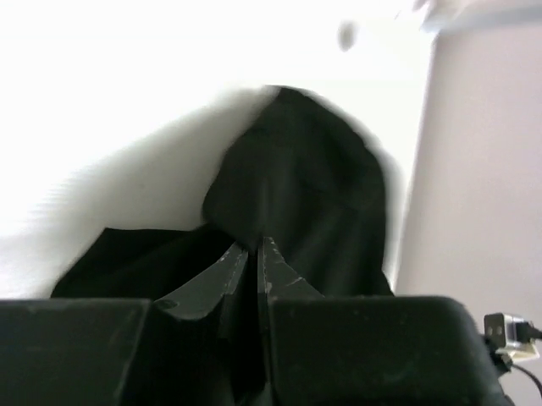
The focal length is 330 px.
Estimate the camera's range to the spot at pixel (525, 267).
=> Approximately 22.8 in.
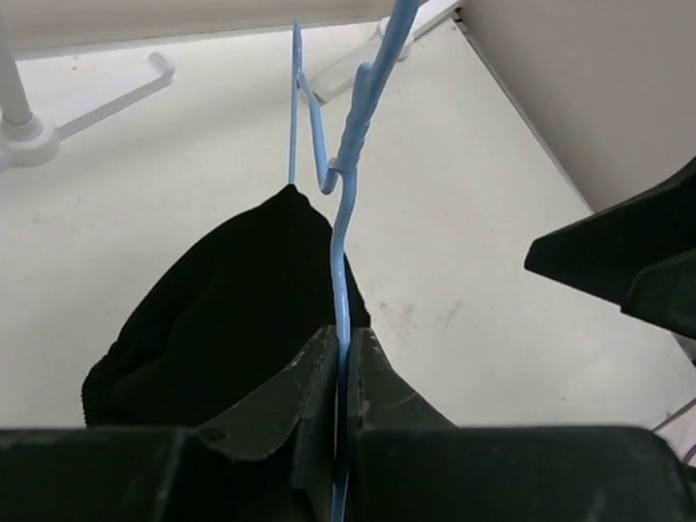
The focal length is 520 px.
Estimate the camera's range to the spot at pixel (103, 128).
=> Approximately 23.6 in.
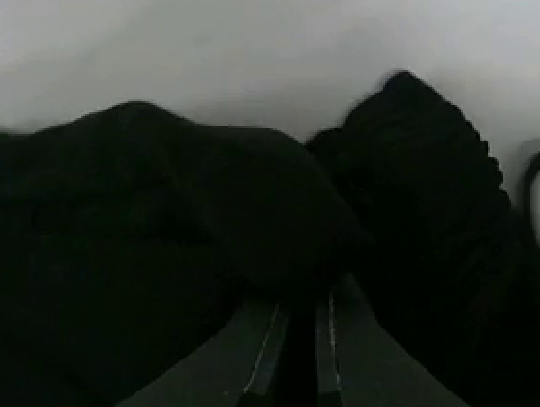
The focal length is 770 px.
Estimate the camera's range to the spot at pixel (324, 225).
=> Approximately 5.6 in.
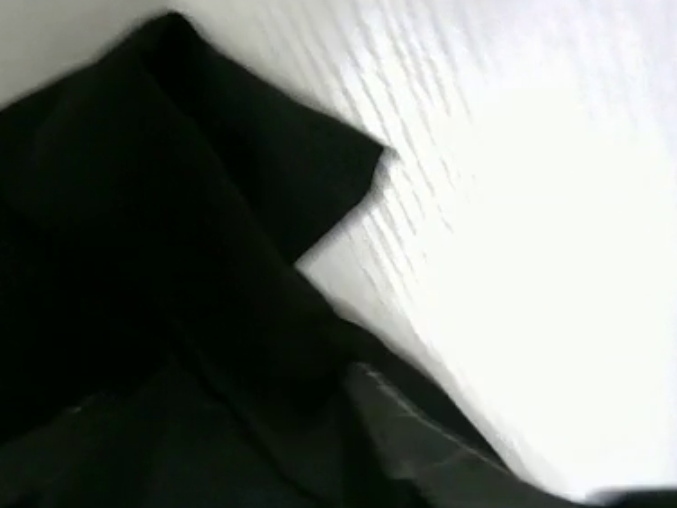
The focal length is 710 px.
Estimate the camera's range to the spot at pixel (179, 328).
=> Approximately 5.7 in.
